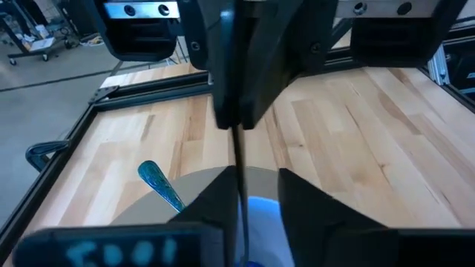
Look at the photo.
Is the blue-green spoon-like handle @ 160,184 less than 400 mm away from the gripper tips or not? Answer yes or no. Yes.
